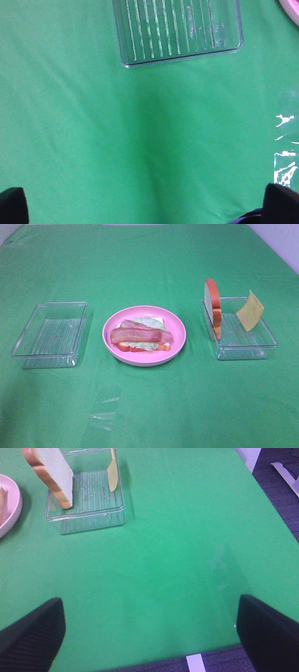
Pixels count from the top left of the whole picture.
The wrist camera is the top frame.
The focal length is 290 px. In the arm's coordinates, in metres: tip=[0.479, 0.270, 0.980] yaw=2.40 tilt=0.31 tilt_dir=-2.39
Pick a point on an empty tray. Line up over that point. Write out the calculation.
Empty tray: at (179, 30)
Going straight down, the gripper lands at: (136, 144)
Gap right in the image: about 0.052 m
Gap up in the image: about 0.142 m
Image right, in the arm's axes = (cos(yaw), sin(yaw)) = (cos(2.40), sin(2.40)) = (-0.737, 0.675)
Image up, in the arm's axes = (-sin(yaw), cos(yaw)) = (-0.675, -0.737)
Move = gap right * image right + gap up * image up = 0.052 * (-0.737, 0.675) + 0.142 * (-0.675, -0.737) = (-0.134, -0.070) m
New position = tip + move = (0.479, 0.270) + (-0.134, -0.070) = (0.345, 0.200) m
Length of the move = sqrt((-0.134)^2 + (-0.070)^2) = 0.151 m
Lined up before the move (within 0.02 m)? 0.151 >= 0.02, so no
